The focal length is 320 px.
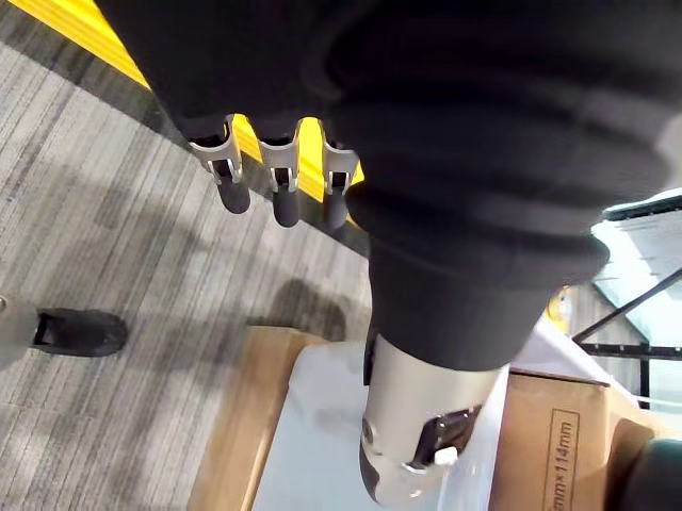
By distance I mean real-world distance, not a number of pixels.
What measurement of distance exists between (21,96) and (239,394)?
0.600m

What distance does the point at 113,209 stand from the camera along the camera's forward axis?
552 mm

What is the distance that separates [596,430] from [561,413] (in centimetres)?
2.1

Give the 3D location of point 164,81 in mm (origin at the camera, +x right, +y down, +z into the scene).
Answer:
(-40, -40, 70)

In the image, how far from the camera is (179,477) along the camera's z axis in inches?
22.60

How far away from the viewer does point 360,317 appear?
847 millimetres

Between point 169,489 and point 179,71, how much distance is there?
714mm

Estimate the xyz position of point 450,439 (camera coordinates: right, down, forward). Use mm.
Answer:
(28, 48, 90)

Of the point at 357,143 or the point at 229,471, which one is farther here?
the point at 229,471

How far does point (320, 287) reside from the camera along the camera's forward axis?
0.778 metres

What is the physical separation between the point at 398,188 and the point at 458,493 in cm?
27.3

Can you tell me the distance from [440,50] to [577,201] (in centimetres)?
3.2

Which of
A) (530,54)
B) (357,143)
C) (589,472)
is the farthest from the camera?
(589,472)

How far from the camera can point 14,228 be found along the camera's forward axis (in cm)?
47.9

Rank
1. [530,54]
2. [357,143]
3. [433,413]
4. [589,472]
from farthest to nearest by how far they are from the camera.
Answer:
[589,472] > [433,413] > [357,143] > [530,54]

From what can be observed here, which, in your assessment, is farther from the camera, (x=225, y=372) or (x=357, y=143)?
(x=225, y=372)

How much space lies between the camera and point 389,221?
62 millimetres

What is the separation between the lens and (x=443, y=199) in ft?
0.184

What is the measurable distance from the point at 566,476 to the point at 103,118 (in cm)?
77.5

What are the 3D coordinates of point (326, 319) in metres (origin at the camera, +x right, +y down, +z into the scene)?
(-0.055, 0.130, 0.781)

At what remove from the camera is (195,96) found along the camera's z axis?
71 millimetres

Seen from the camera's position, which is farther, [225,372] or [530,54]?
[225,372]

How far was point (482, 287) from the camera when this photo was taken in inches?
2.38
